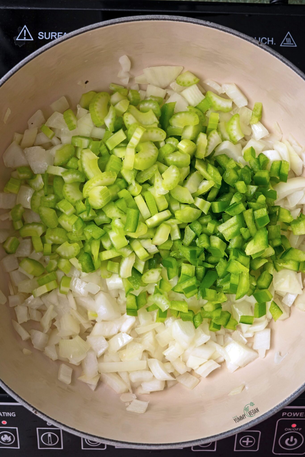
1. From this photo, how wide is the pale green celery piece at (142, 116)? (in m) Tell me briefly.
Probably around 0.012 m.
2. Tell me the actual length of the pale green celery piece at (142, 116). (in m) Answer in a sentence.
I make the pale green celery piece at (142, 116) about 0.025 m.
3. Report the depth value at the pale green celery piece at (142, 116). (in m) Answer in a sentence.
Its depth is about 0.381 m.
